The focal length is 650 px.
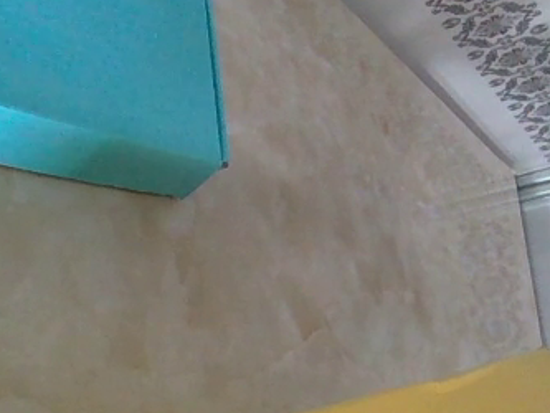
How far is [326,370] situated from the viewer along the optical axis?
0.355 meters

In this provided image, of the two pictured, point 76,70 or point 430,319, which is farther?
point 430,319

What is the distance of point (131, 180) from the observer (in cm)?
25.3

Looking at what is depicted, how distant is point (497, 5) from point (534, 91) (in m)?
0.156

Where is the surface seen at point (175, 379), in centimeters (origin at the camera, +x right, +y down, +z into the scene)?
(-4.0, 7.0, 25.8)

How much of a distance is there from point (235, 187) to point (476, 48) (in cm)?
37.6

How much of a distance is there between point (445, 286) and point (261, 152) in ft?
0.818

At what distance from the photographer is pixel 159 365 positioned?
252mm

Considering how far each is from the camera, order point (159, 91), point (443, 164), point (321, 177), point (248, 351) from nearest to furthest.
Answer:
point (159, 91) → point (248, 351) → point (321, 177) → point (443, 164)

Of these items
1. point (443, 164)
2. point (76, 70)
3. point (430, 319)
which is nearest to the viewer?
point (76, 70)

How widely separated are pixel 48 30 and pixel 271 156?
0.173 metres

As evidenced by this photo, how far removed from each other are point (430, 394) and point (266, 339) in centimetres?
17.6

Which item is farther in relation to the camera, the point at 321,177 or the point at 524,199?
the point at 524,199

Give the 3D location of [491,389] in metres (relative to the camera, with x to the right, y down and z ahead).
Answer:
(0.055, 0.047, 0.170)

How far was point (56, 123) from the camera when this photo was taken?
0.658ft

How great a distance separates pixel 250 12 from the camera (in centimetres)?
37.9

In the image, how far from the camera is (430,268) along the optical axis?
519 millimetres

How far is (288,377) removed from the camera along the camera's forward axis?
0.324 m

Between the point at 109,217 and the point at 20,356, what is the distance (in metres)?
0.067

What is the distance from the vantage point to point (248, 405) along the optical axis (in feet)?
0.957

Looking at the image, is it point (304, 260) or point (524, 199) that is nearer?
point (304, 260)

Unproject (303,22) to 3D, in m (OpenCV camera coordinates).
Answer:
(0.017, -0.120, 0.433)

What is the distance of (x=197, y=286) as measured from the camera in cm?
28.2
